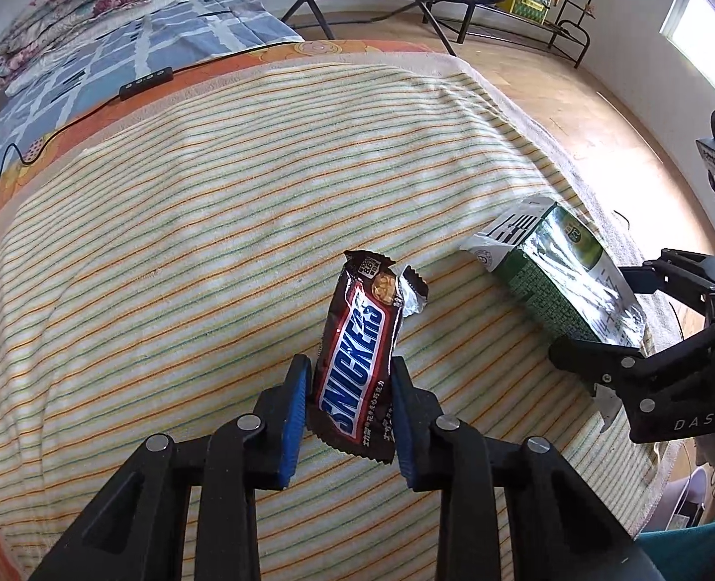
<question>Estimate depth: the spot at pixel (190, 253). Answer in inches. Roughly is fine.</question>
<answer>It's roughly 6 in from the lens.</answer>
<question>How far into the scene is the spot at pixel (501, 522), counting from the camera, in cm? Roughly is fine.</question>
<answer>The depth is 11 cm.</answer>
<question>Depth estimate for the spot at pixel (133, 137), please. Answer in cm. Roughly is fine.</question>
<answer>Maybe 16 cm.</answer>
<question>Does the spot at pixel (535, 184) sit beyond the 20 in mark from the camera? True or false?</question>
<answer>false</answer>
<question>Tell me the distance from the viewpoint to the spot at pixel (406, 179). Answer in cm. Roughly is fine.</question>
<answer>18 cm, roughly.</answer>
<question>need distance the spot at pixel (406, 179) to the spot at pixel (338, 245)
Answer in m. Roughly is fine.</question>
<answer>Estimated: 0.07 m.</answer>
